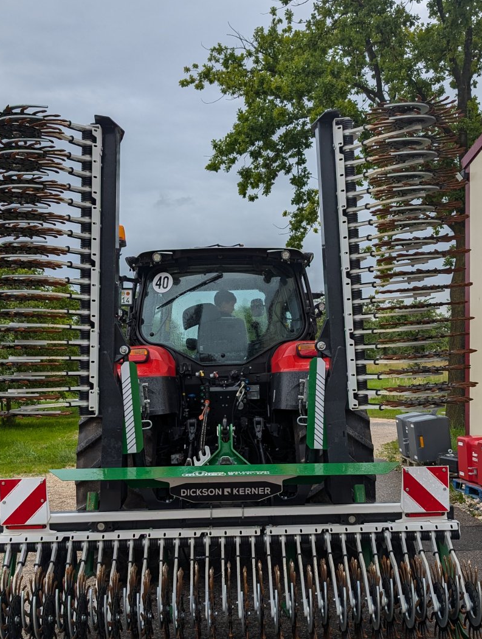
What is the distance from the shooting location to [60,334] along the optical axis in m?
4.01

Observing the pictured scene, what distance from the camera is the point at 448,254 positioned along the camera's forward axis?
12.7 feet

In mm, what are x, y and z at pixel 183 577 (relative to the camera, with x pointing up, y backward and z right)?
(-1454, -4097, -321)

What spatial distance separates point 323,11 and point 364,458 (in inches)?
493

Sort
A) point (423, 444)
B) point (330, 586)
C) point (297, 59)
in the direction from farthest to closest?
point (297, 59)
point (423, 444)
point (330, 586)

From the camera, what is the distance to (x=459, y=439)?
27.8 feet

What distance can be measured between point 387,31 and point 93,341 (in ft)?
39.4

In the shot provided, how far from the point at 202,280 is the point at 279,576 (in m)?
2.18

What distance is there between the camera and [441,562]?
3.54m

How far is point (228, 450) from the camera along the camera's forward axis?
4122 millimetres

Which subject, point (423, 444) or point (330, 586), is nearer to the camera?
point (330, 586)

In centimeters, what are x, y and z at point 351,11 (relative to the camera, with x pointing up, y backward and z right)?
(577, -1437, 208)

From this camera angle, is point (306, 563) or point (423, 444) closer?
point (306, 563)

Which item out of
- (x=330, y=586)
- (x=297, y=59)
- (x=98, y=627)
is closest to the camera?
(x=98, y=627)

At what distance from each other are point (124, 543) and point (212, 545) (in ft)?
1.41

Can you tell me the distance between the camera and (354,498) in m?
3.81

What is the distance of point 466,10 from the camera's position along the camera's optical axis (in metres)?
13.7

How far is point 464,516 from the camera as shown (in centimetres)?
744

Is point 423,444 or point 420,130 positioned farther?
point 423,444

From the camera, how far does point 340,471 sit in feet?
11.4

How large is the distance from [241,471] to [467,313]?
23.3ft

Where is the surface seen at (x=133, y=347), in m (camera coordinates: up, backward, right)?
(-0.17, -4.33, -0.63)

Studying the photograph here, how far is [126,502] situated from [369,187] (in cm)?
218
